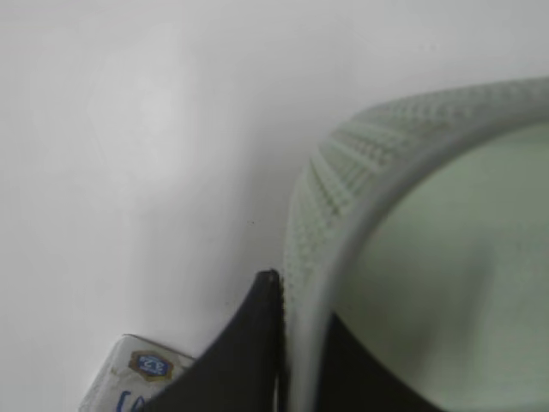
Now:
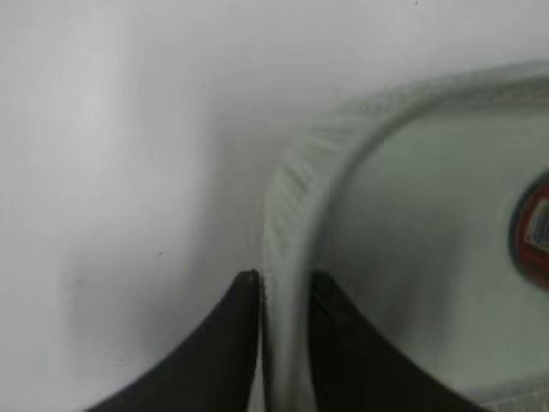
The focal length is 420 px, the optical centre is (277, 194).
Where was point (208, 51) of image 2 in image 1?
[308, 88]
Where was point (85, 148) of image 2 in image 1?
[225, 151]
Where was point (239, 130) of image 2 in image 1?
[325, 141]
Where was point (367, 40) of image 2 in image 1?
[415, 82]
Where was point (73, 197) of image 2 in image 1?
[215, 183]
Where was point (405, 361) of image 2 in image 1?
on the gripper
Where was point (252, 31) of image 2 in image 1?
[338, 75]
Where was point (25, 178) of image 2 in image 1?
[187, 168]
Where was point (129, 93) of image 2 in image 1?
[256, 115]
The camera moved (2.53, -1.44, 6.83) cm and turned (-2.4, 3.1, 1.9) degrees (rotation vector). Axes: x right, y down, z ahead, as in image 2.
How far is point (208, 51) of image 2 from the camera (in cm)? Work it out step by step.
Same point in image 1: (308, 88)
Lens distortion: small
With the camera's turn undone = (308, 88) rotated by (2.4, -3.1, -1.9) degrees = (282, 69)
Shift in x = 282 - 208 = 74 px
Pixels from centre = 282 - 277 = 5 px
Depth = (focal length × move right - pixels from centre × move ahead) / shift = (420 × 2.53 - 5 × 6.83) / 74 = (1062.6 - 34.15) / 74 = 1028.45 / 74 = 13.9 cm
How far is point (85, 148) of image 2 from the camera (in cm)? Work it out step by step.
Same point in image 1: (225, 151)
Lens distortion: small
With the camera's turn undone = (225, 151) rotated by (2.4, -3.1, -1.9) degrees = (200, 135)
Shift in x = 200 - 85 = 115 px
Pixels from centre = 200 - 277 = -77 px
Depth = (focal length × move right - pixels from centre × move ahead) / shift = (420 × 2.53 - (-77) × 6.83) / 115 = (1062.6 - (-525.91)) / 115 = 1588.51 / 115 = 13.8 cm
